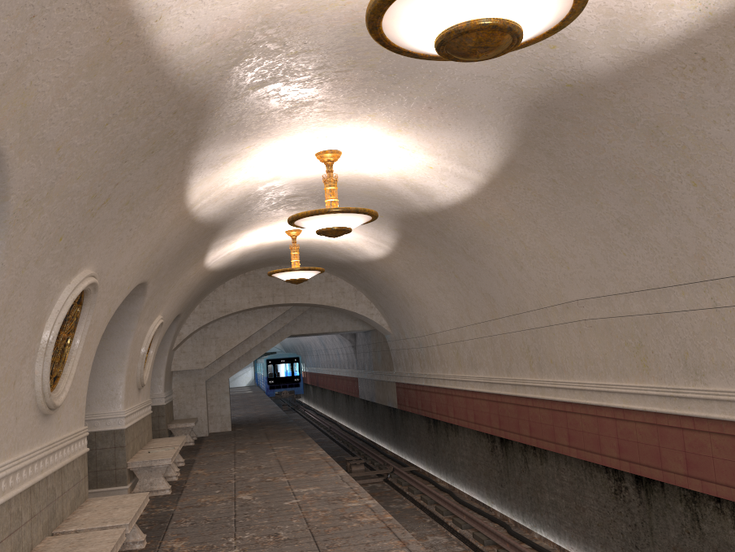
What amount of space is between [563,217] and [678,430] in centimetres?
233

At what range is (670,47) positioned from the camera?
14.8ft

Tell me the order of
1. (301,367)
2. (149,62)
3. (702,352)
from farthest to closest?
(301,367) → (702,352) → (149,62)

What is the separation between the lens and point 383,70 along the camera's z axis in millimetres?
5793

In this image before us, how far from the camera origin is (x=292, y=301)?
17.3 m

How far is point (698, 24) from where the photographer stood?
4.24m

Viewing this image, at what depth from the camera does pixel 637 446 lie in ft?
24.4

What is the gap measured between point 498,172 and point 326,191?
74.3 inches

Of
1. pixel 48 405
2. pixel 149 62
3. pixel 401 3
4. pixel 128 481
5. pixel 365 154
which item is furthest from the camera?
pixel 128 481

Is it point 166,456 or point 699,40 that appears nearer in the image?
point 699,40

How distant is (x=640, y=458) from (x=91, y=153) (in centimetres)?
599

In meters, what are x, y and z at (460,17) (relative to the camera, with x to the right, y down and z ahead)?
(0.39, -1.10, 3.06)

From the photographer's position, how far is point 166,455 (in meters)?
10.6

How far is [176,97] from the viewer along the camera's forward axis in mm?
4848

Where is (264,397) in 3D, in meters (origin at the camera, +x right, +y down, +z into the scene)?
(-5.07, 5.95, 35.49)

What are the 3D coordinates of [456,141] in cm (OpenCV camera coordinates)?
(90, -135, 720)

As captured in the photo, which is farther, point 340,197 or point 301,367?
point 301,367

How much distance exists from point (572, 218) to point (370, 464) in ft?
40.4

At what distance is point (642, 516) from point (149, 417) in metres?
8.73

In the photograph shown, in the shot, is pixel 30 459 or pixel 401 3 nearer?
pixel 401 3

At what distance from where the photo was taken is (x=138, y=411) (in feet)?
38.2

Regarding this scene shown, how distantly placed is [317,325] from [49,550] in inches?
574

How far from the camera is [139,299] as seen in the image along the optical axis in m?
9.67
